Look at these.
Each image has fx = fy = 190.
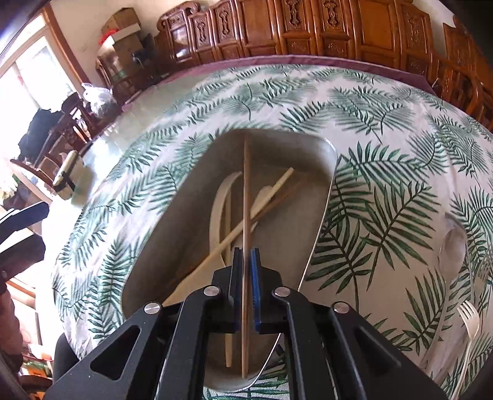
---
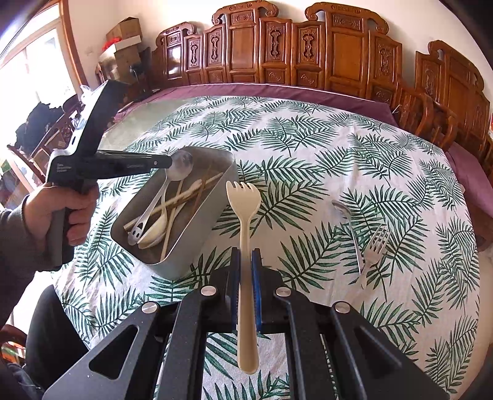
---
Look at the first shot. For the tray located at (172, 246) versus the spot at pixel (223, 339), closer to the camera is the spot at pixel (223, 339).
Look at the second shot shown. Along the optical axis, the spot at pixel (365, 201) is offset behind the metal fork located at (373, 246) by 4.9cm.
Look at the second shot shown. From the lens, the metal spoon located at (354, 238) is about 22.9cm away.
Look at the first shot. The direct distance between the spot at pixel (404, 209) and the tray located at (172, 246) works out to 23.3cm.
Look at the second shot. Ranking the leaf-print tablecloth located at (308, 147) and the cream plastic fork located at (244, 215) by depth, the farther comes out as the leaf-print tablecloth.
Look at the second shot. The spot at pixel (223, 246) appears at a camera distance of 25.0cm.
